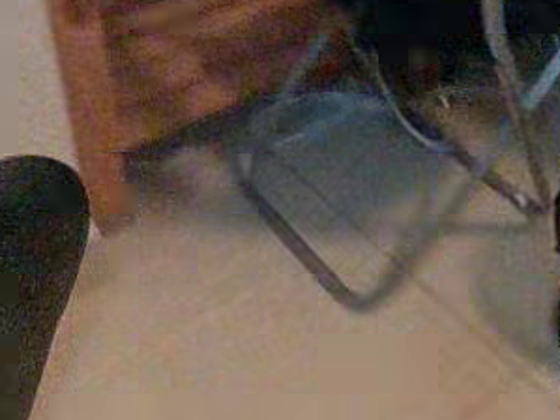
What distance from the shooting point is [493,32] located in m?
0.736

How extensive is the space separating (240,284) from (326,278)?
0.381 ft

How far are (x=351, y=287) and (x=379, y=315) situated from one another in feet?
0.184

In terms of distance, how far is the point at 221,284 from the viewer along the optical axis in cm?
104.3

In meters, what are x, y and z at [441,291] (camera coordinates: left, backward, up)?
(-0.213, -1.035, -0.106)

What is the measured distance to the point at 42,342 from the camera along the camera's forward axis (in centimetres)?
9.3

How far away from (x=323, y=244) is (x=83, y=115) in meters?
0.382

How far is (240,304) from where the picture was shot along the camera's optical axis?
3.338 feet

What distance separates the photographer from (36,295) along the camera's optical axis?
0.088 m

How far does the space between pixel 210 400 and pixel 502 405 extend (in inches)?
13.47

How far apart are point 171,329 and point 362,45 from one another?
17.48 inches

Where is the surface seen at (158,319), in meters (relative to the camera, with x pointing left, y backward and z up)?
(0.157, -1.000, -0.139)

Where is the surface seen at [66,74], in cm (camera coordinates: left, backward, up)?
(24.9, -87.2, 15.8)

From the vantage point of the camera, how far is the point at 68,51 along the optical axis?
85.9cm

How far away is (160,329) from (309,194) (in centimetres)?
31.5

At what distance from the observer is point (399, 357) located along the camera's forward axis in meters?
0.967

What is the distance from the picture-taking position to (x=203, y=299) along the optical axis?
1.025 metres

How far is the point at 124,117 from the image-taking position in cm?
105.8
